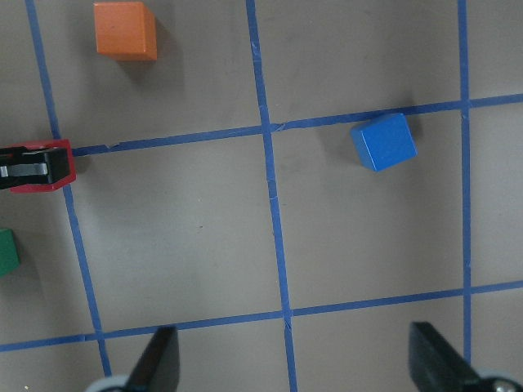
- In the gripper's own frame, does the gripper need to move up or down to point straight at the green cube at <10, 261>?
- Move the gripper down.
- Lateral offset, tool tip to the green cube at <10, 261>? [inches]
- Should be 12.4 in left.
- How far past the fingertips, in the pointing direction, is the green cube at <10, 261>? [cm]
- 28.8 cm more.
